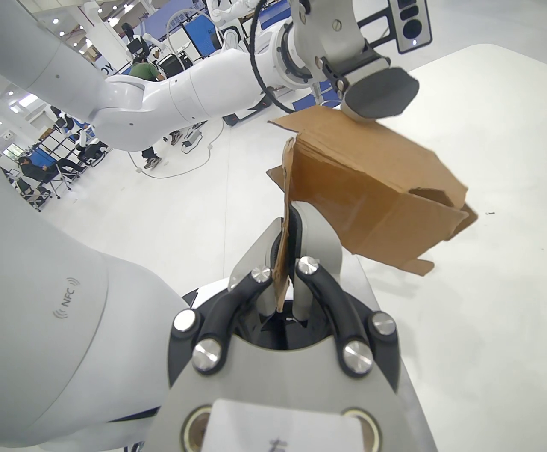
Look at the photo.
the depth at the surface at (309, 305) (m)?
It's 0.084 m away.
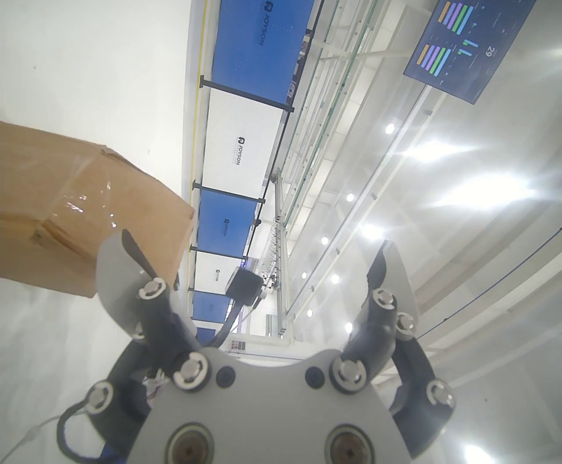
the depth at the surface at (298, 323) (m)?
It's 7.113 m away.
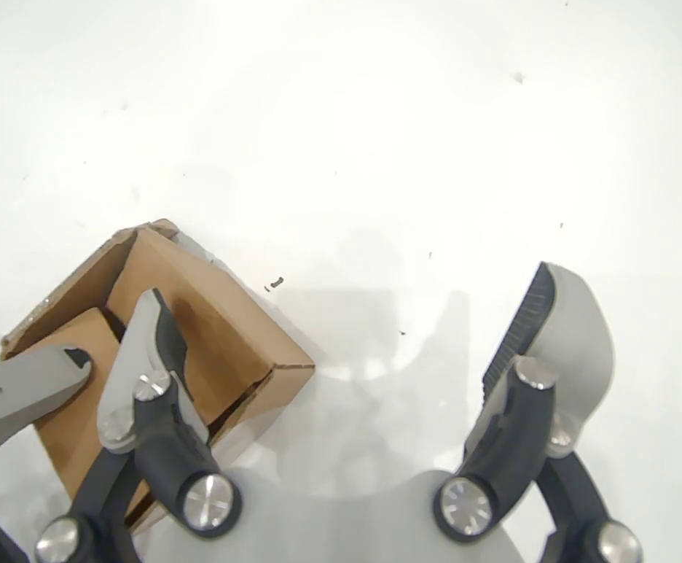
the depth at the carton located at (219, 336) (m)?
It's 0.125 m away.
